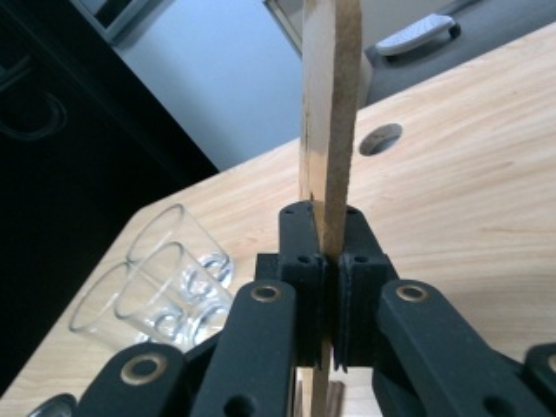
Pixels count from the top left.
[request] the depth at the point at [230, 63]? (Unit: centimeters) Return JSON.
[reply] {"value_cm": 159.2}
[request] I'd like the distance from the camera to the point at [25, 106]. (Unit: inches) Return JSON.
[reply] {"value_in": 57.1}
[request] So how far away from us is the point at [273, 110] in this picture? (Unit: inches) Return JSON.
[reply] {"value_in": 66.9}
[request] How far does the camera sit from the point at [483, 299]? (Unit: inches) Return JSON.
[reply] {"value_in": 8.3}
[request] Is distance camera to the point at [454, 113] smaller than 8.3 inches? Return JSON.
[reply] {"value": false}
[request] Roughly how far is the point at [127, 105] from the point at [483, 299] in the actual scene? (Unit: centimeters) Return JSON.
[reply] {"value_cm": 165.9}
